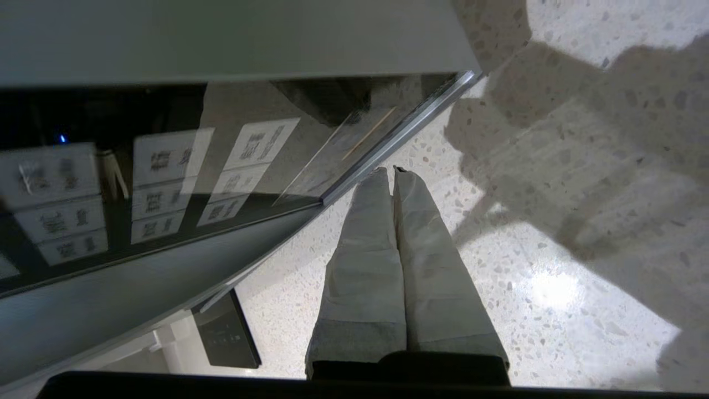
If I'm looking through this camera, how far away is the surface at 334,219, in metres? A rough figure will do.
0.22
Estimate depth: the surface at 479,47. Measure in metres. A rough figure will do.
0.12
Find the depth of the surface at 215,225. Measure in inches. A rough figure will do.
5
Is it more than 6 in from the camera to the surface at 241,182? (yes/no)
No.
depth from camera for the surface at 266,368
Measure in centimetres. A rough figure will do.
42
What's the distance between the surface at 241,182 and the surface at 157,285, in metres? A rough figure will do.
0.05
